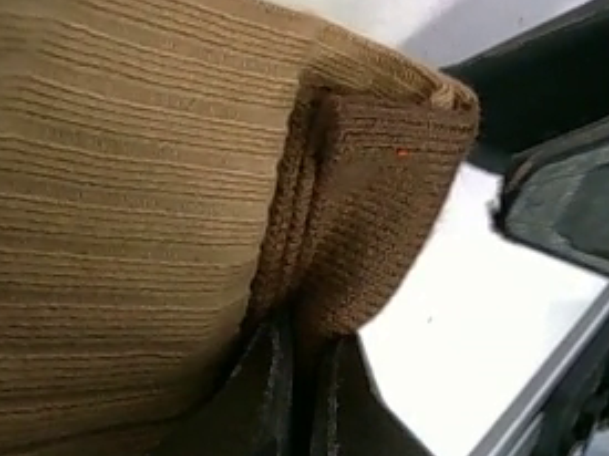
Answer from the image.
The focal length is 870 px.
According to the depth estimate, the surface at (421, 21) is 181mm from the camera.
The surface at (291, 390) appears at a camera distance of 110mm.
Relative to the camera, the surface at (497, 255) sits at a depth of 276mm.
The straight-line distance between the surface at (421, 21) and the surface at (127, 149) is 91mm.
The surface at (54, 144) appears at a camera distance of 103mm.
